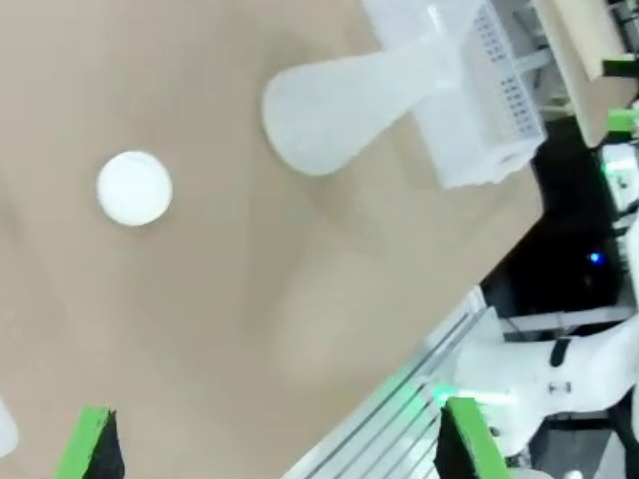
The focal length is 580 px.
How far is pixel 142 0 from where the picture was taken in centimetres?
43.3

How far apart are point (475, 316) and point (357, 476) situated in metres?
0.369

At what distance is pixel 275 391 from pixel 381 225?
219mm

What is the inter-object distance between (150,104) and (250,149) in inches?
3.88

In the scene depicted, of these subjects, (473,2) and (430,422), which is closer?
(473,2)

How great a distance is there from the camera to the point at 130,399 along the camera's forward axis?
36.6 centimetres

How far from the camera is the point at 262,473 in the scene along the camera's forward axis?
17.04 inches

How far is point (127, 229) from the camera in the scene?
0.390 meters

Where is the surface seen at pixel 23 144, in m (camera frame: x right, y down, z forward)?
(-0.195, -0.065, 0.344)

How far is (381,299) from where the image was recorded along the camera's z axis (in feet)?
1.887

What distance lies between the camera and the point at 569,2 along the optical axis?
5.827 ft

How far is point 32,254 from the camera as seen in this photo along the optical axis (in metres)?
0.337

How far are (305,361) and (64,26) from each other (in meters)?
0.336

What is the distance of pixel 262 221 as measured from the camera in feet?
1.581

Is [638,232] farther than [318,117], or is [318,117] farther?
[638,232]

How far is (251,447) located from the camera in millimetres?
430

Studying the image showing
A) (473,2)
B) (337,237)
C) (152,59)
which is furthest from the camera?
(473,2)

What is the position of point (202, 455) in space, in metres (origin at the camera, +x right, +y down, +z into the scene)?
(-0.085, 0.159, 0.397)

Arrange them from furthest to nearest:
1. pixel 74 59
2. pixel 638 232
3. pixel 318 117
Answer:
pixel 638 232, pixel 318 117, pixel 74 59

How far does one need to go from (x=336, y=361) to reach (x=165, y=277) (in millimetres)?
186

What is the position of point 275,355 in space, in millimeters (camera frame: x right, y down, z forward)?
(-35, 95, 465)

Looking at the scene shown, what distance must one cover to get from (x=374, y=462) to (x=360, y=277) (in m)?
0.315

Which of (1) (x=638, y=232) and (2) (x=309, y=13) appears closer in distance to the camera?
(2) (x=309, y=13)
